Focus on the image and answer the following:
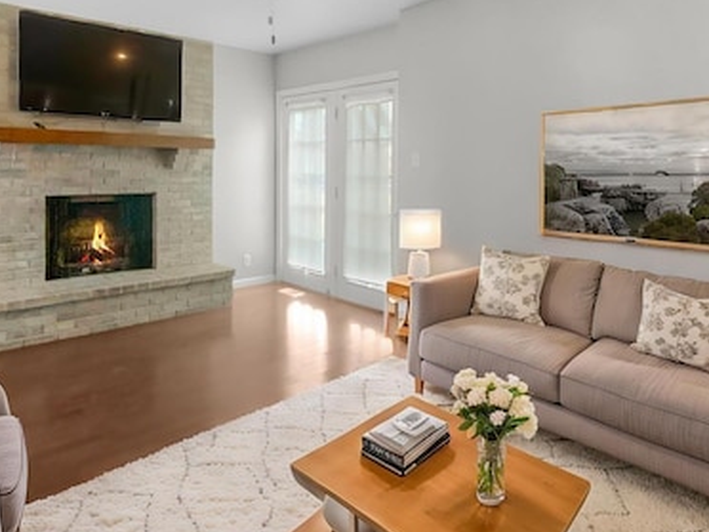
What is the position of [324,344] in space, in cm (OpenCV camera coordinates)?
(-24, 61, 433)

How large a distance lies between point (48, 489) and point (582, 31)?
3.86 meters

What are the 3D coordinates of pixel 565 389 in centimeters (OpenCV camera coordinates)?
(102, 59, 262)

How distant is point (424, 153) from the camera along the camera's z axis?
4380 mm

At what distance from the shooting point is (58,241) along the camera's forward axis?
4.82 m

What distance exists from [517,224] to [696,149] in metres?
1.21

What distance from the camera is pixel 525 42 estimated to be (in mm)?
3609

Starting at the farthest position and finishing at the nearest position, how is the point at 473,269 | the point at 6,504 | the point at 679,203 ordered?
the point at 473,269
the point at 679,203
the point at 6,504

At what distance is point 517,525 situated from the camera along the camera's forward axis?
63.7 inches

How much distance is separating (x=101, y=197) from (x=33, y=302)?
1.25 m

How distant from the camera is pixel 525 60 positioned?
3.63 metres

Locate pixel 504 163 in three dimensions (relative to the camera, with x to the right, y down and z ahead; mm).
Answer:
(1097, -765, 3852)

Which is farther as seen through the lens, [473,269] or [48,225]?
[48,225]

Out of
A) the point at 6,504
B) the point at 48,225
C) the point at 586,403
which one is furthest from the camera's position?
the point at 48,225

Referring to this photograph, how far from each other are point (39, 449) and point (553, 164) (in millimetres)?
3429

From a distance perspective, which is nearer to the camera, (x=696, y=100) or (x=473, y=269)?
(x=696, y=100)

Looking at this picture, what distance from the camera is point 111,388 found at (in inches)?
138

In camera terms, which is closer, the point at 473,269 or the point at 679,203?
the point at 679,203

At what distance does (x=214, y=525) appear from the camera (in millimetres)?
2181

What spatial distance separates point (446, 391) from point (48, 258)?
3678 mm

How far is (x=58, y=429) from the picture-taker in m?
2.94

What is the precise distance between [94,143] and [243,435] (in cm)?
319

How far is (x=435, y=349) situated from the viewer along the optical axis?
3176 millimetres
